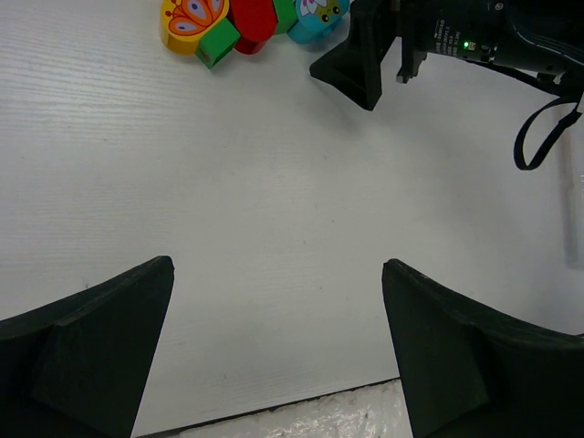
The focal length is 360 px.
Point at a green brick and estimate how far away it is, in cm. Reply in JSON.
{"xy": [220, 40], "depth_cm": 29.8}
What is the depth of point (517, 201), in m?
0.489
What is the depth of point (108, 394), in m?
0.097
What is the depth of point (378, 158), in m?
0.400
